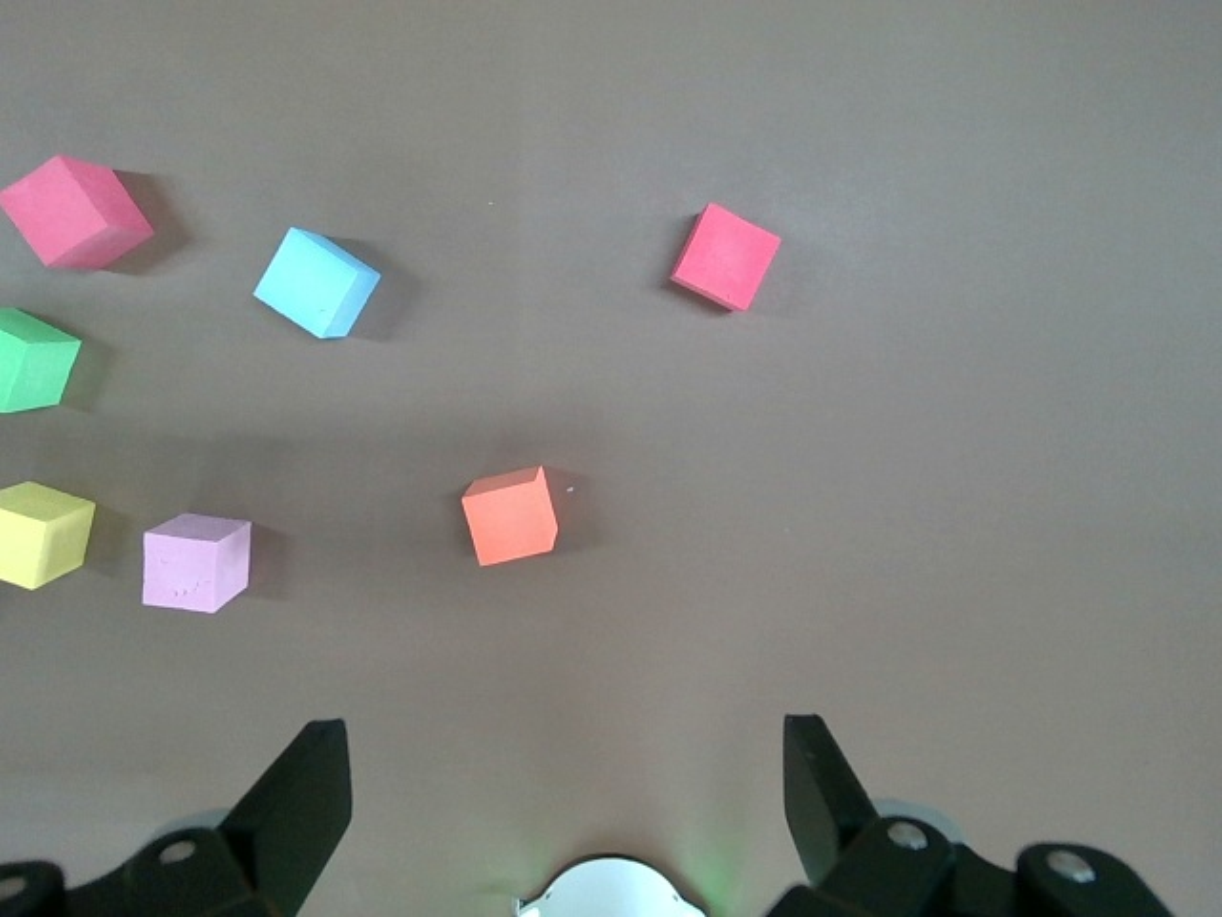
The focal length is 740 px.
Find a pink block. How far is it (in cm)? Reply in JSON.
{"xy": [73, 211], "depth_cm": 54.6}
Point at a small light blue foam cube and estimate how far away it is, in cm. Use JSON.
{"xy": [316, 285], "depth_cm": 56.1}
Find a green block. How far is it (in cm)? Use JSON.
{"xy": [35, 352], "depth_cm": 57.3}
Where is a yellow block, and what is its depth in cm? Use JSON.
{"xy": [44, 524], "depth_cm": 59.5}
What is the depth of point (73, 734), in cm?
70.0
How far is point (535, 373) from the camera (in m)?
0.631
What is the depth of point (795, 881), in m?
0.733
